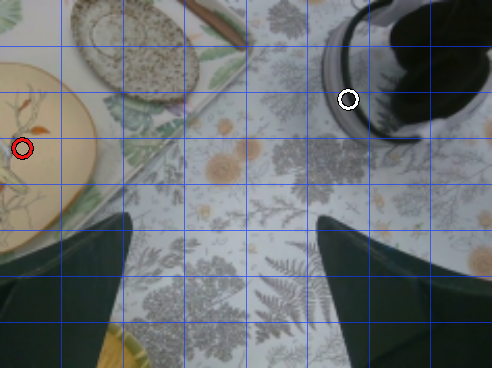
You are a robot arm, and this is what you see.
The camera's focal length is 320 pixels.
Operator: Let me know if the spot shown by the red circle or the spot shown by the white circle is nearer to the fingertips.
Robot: The spot shown by the white circle
